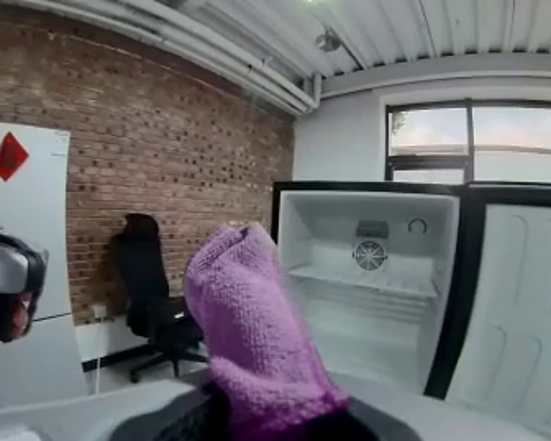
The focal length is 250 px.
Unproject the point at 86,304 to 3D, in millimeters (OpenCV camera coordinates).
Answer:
(-1235, 520, 1307)

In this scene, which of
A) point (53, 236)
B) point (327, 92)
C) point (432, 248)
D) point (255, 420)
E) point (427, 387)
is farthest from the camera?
point (327, 92)

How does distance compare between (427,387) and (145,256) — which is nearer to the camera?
(427,387)

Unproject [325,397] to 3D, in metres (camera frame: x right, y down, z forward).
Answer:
(0.018, 0.061, 0.072)

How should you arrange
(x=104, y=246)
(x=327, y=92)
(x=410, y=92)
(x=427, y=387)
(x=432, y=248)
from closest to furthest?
(x=427, y=387)
(x=432, y=248)
(x=104, y=246)
(x=410, y=92)
(x=327, y=92)

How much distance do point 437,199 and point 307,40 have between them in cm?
223.8

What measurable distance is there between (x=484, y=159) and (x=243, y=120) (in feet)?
7.778

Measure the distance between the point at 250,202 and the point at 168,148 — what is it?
97.3 centimetres

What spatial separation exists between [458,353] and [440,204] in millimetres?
264

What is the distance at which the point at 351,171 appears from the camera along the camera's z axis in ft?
8.530

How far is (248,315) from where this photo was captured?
0.303 ft

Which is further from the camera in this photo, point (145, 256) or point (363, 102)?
point (363, 102)

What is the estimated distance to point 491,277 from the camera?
11.85 inches

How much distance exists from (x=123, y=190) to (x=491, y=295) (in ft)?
6.055

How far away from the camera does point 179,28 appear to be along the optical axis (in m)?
1.429

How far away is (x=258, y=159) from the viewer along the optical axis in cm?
253.0

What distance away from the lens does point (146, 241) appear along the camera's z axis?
1494 mm

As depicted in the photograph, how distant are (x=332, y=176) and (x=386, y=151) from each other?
0.636 m

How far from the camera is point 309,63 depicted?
235.5cm

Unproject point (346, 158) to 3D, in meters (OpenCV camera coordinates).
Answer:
(0.771, -0.683, 2.629)

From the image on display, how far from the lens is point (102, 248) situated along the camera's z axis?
141.1 centimetres

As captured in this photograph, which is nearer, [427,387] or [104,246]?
[427,387]

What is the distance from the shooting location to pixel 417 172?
7.841 ft
